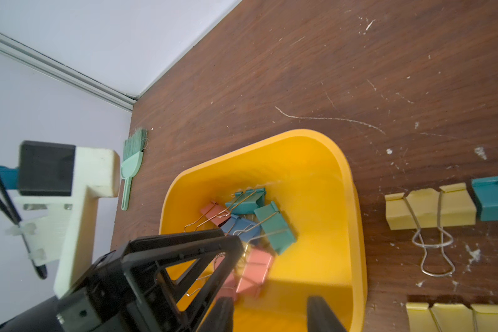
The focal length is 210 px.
If the yellow clip located at (458, 209) drifted to the left in the image and the teal binder clip located at (281, 237) didn't move, would the two get closer horizontally?
Options: no | yes
Answer: yes
For a viewer looking at a mirror reflection of this photo, which item sits on the right-hand side, the yellow clip located at (458, 209) or the teal binder clip located at (281, 237)?
Options: the teal binder clip | the yellow clip
Answer: the teal binder clip
Moving the yellow clip located at (458, 209) and the teal binder clip located at (281, 237) only sideways so that one eclipses the other as seen from the camera, which does the eclipsing, the teal binder clip located at (281, 237) or the yellow clip located at (458, 209)?
Options: the teal binder clip | the yellow clip
Answer: the yellow clip
